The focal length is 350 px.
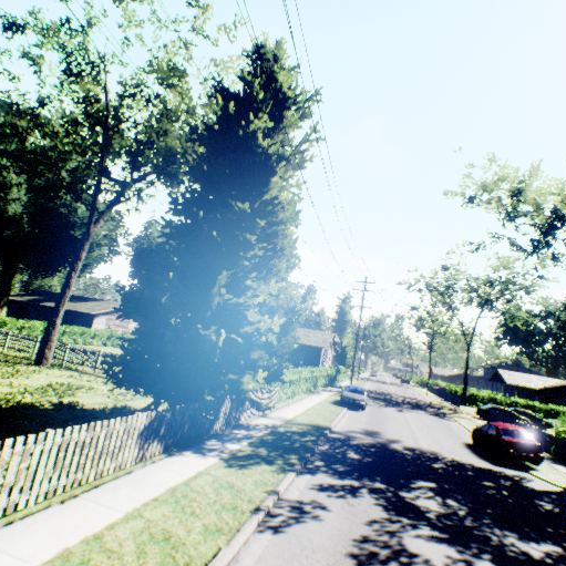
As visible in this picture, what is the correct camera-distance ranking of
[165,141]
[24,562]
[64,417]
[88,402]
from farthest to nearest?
1. [165,141]
2. [88,402]
3. [64,417]
4. [24,562]

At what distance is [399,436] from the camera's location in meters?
18.6

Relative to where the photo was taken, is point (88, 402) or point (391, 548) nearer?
point (391, 548)

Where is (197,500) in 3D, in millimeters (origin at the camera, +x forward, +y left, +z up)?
(7428, 1764, -4508)

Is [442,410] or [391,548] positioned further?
[442,410]

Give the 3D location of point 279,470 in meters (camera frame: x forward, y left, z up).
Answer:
(10.07, 0.09, -5.31)

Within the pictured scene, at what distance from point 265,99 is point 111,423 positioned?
41.7 feet

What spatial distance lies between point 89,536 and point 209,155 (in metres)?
11.7

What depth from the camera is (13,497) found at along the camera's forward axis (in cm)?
599

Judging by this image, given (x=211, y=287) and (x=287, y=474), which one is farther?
(x=211, y=287)

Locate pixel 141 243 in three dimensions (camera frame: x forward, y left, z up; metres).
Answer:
(67.98, 26.69, 7.55)

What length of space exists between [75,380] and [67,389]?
9.18 ft

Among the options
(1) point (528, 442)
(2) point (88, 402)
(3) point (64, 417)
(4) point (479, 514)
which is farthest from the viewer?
(1) point (528, 442)

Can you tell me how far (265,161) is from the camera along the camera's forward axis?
44.6 feet

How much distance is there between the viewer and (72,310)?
158ft

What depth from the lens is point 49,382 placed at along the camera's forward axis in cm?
1667

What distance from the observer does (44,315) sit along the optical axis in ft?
165

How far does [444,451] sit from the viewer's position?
1693cm

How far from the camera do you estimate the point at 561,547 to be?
8221 millimetres

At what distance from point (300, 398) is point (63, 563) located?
23.4 meters

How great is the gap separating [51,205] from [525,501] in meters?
47.8

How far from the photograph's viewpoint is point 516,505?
10.7 metres

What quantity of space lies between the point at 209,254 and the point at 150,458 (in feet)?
21.5
